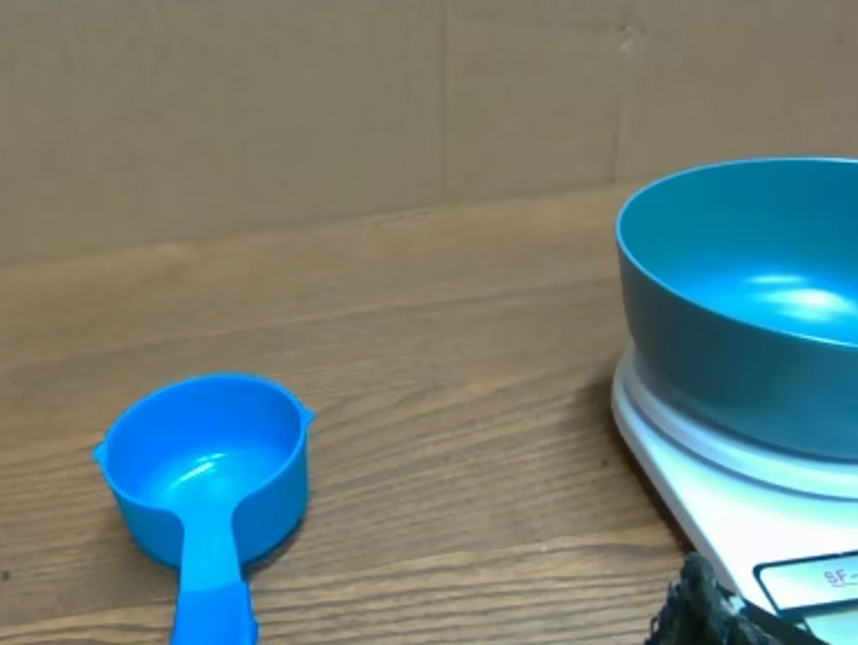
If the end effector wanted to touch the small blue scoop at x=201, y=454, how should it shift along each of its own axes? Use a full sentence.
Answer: Move 0.062 meters to the left, 0.123 meters down and 0.222 meters forward.
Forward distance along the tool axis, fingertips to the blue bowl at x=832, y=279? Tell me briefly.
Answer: Approximately 0.257 meters.
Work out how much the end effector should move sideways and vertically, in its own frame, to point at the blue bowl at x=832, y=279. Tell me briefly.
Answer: You'd move 0.243 meters to the right and 0.046 meters down.
